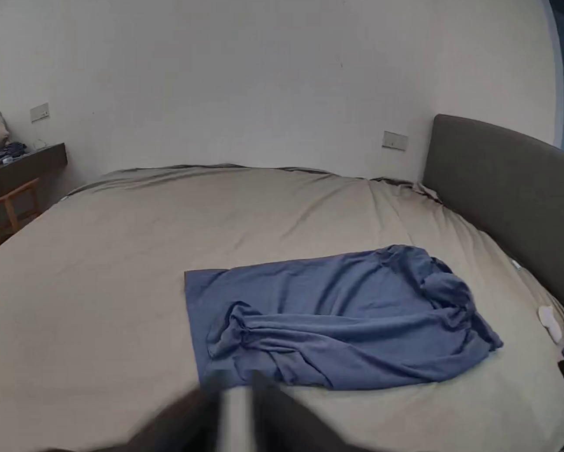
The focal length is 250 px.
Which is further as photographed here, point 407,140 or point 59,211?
point 407,140

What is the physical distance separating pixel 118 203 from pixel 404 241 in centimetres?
100.1

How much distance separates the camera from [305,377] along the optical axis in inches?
11.05

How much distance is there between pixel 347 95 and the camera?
1.267 metres

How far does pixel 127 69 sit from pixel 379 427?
5.491 feet

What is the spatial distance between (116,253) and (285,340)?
457mm

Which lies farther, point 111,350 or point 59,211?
point 59,211

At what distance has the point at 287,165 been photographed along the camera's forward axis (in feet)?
4.624

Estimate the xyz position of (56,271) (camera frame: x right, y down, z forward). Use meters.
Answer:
(-0.522, 0.087, 0.408)

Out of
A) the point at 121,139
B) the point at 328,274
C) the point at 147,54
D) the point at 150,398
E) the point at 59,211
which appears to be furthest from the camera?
the point at 121,139

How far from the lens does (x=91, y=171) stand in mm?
1226

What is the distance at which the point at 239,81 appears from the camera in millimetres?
1174

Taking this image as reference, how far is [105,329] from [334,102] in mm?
1418

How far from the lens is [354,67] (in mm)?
1197

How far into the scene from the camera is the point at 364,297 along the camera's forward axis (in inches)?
18.34

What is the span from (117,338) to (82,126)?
1.458m

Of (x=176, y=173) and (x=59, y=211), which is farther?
(x=176, y=173)

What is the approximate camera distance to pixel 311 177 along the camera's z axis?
1294mm

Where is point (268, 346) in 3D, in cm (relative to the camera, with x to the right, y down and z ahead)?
(-1.5, 16.5, 31.5)

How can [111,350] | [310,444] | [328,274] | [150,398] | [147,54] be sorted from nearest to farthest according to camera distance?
[310,444] < [150,398] < [111,350] < [328,274] < [147,54]

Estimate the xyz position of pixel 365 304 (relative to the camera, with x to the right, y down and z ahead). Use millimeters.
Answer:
(164, 143, 445)

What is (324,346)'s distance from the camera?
1.012 ft

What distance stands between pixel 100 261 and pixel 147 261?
0.126m
